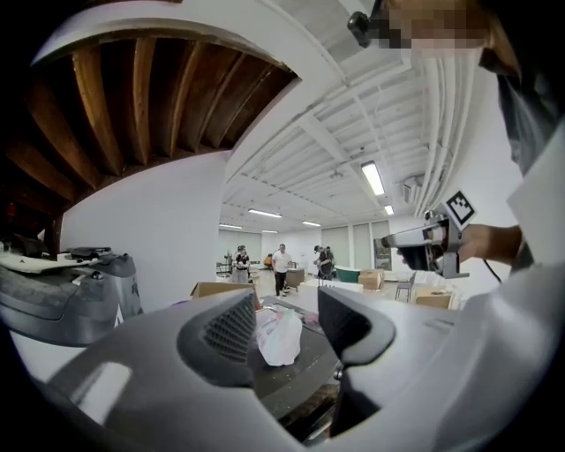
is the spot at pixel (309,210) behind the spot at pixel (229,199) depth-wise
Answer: yep
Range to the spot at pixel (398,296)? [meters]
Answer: 2.83 m
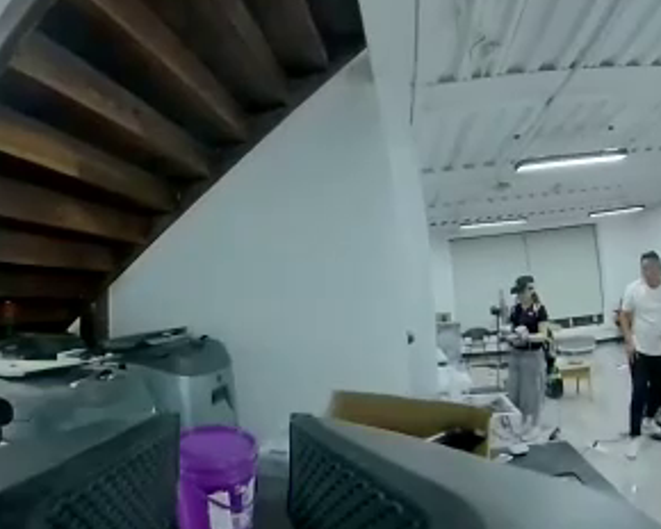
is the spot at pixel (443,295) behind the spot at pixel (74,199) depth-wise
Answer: yep
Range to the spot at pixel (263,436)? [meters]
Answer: 1.61 m
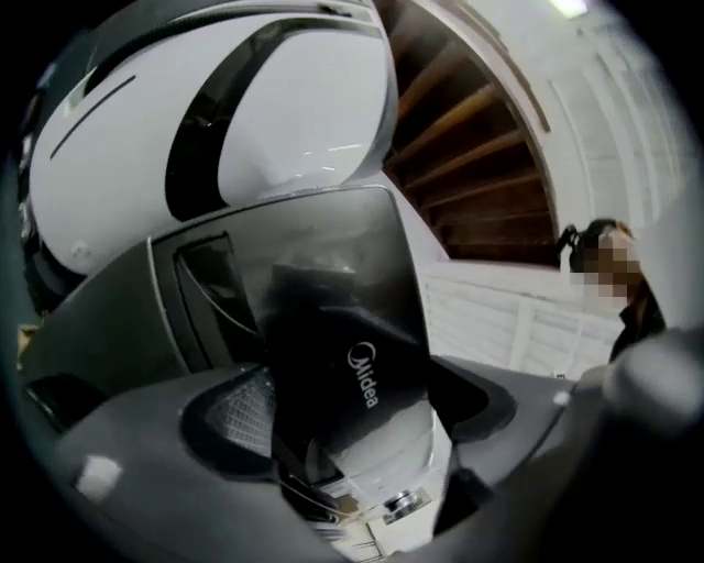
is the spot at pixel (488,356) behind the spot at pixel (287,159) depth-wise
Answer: yep
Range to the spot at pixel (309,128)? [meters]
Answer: 0.20 m
